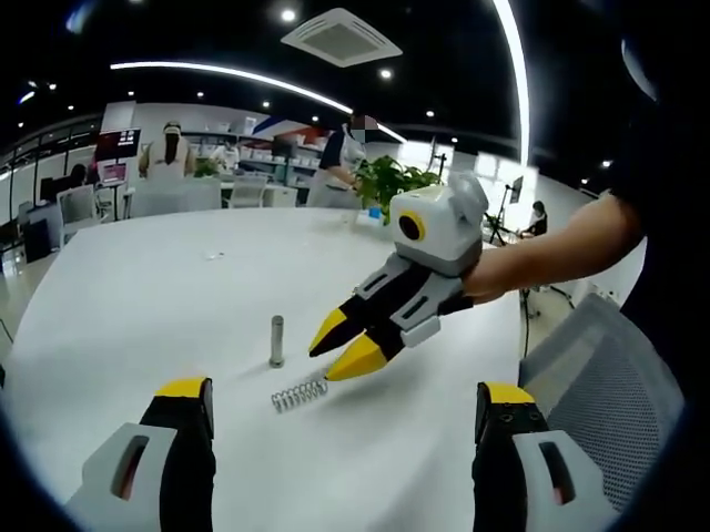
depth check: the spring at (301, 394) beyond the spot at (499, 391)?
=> yes
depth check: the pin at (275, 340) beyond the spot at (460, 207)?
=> yes
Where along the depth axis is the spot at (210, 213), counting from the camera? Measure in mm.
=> 854 millimeters
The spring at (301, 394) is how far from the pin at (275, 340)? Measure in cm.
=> 5.6 centimeters
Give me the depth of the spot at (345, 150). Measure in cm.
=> 140.5 centimeters
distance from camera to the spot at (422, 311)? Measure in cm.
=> 17.5 centimeters
